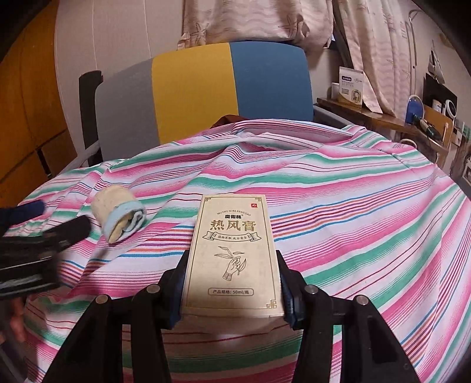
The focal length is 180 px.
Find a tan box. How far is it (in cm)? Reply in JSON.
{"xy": [232, 286], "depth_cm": 8.4}
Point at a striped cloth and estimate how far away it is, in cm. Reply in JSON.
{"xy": [365, 217], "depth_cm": 17.2}
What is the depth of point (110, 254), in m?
0.15
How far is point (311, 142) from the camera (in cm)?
36.5
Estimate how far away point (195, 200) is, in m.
0.21
